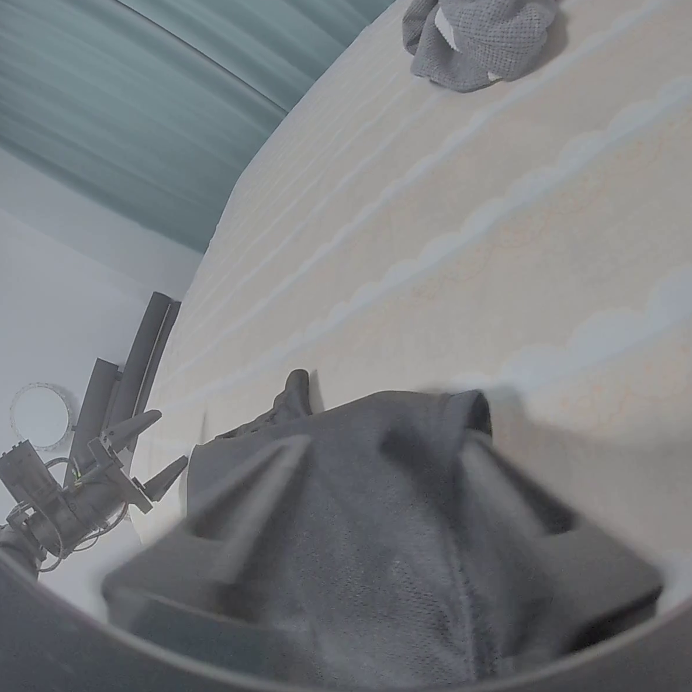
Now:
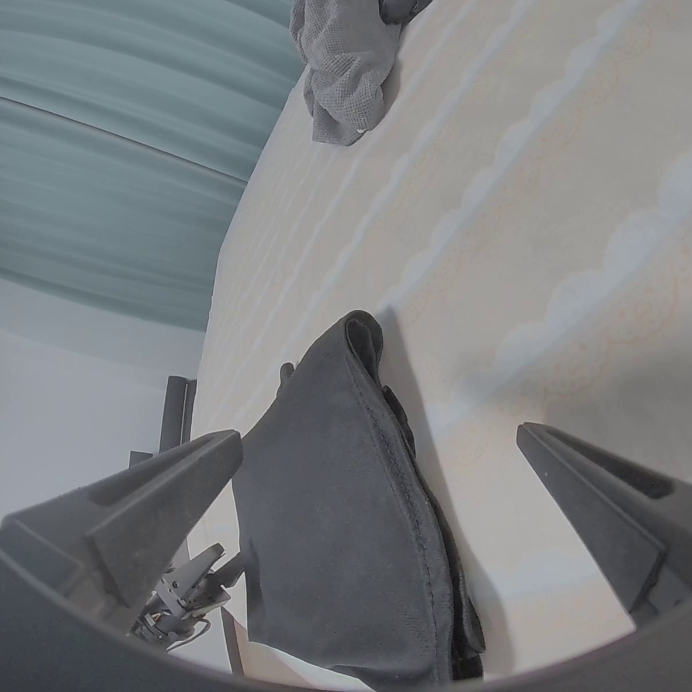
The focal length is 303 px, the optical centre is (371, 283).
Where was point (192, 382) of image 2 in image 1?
[175, 305]
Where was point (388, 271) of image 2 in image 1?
[540, 310]
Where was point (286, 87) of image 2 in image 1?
[360, 22]
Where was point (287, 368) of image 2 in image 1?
[300, 376]
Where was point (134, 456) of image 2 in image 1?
[100, 366]
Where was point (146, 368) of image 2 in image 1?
[134, 279]
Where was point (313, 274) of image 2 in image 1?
[370, 253]
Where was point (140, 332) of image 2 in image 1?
[137, 240]
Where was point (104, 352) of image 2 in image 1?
[95, 252]
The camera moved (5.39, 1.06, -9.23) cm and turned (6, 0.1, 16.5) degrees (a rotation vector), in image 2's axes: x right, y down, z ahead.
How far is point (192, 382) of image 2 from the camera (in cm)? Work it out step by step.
Match in image 1: (175, 305)
Lens distortion: too large to triangulate
Estimated depth ≈ 219.5 cm
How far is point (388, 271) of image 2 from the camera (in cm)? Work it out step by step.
Match in image 1: (540, 310)
Lens distortion: too large to triangulate
Estimated depth ≈ 19.6 cm
